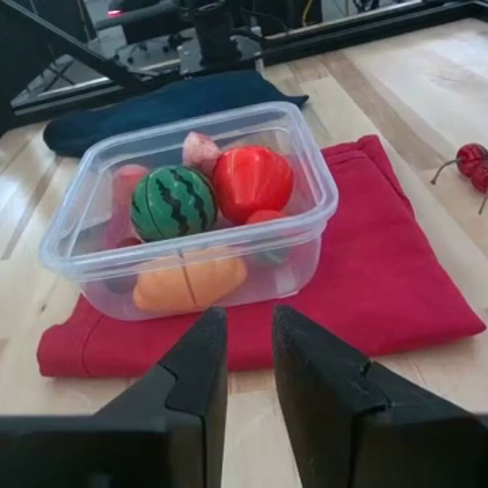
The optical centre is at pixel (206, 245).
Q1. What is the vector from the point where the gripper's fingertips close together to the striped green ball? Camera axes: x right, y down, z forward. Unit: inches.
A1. (-1.2, -1.7, 7.1)

